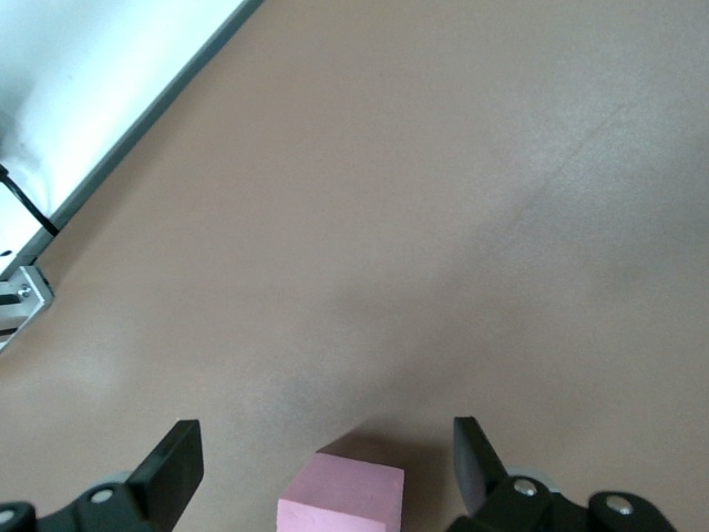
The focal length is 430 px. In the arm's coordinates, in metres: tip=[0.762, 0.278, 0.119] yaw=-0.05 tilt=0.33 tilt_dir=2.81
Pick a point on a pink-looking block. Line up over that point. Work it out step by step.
Pink-looking block: at (338, 493)
Spot straight below the gripper: (397, 354)
Error right in the image ~ -0.026 m
Error up in the image ~ -0.074 m
Image right, in the arm's axes = (cos(yaw), sin(yaw)) = (cos(-0.05), sin(-0.05)) = (0.999, -0.050)
Image up, in the arm's axes = (-sin(yaw), cos(yaw)) = (0.050, 0.999)
Move = error right * image right + error up * image up = -0.026 * (0.999, -0.050) + (-0.074) * (0.050, 0.999) = (-0.030, -0.073) m
Target = tip + move = (0.762, 0.278) + (-0.030, -0.073) = (0.732, 0.205) m
Distance to move = sqrt((-0.030)**2 + (-0.073)**2) = 0.079 m
Lined up to begin with (within 0.02 m)? 0.079 >= 0.02, so no
